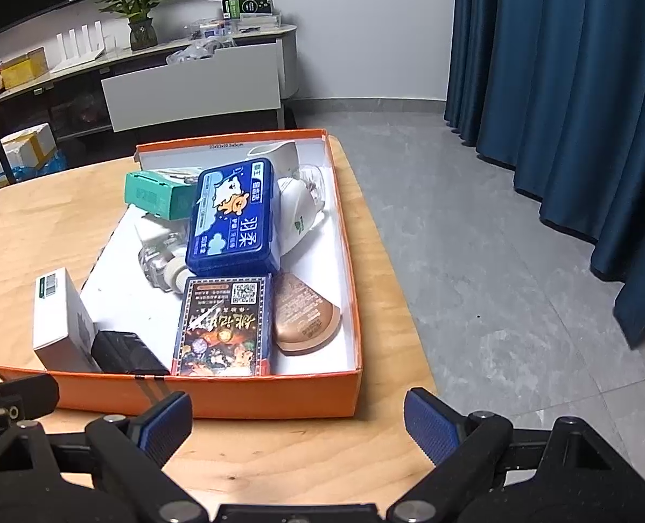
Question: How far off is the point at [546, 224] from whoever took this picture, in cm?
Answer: The depth is 108.1 centimetres.

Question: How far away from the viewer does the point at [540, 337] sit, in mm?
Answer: I'd estimate 754 millimetres.

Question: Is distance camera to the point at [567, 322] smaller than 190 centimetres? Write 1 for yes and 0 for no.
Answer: 1

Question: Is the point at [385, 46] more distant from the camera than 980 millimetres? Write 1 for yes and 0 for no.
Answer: 1

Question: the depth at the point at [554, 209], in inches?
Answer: Roughly 40.8 inches from the viewpoint.

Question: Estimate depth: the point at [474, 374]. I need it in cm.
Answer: 69.1 centimetres from the camera.

